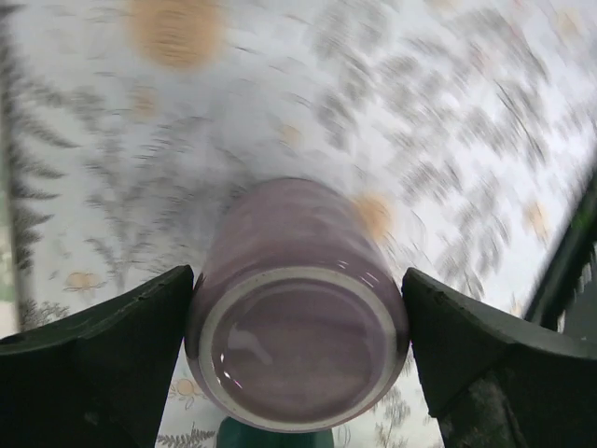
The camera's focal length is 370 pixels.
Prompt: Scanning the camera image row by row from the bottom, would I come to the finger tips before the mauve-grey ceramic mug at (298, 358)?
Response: no

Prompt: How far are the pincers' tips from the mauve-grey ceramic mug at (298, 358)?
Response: roughly 40 millimeters

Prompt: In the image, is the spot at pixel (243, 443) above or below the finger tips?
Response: below

